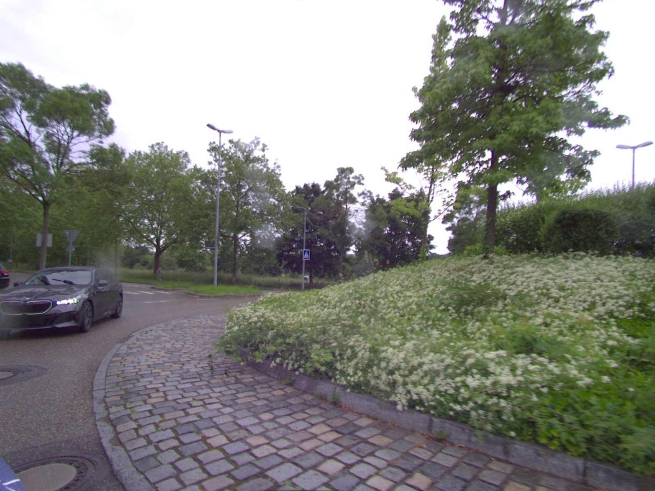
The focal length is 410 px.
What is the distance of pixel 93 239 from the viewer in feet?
171

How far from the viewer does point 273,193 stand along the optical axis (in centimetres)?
3712

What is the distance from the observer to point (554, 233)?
9529 millimetres

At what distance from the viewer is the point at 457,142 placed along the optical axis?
736 centimetres

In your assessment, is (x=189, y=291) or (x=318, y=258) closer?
(x=189, y=291)

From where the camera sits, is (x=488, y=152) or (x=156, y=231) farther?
(x=156, y=231)

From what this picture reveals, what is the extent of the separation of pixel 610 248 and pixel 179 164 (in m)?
38.6

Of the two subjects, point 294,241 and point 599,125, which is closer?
point 599,125

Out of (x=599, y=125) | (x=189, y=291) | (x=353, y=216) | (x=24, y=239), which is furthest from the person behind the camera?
(x=24, y=239)

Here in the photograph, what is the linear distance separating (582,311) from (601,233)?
4.09 meters

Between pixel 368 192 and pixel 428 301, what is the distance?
23056mm

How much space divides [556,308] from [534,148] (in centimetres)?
317

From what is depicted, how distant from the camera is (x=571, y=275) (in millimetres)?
5928

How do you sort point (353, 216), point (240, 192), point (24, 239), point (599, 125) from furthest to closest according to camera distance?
point (24, 239)
point (240, 192)
point (353, 216)
point (599, 125)

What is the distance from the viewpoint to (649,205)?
30.1 feet

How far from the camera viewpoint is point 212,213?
31.1 m

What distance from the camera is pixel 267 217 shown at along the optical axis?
111ft

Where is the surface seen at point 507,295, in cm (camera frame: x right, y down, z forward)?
(243, 66, 573)

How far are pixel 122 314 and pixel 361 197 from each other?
62.3 ft

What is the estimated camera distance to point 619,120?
6.73 m

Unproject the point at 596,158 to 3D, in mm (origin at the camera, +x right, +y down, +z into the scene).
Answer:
(4585, -1456, 7299)

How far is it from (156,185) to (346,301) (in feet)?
115

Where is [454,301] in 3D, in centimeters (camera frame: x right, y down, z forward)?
(174, 75, 576)
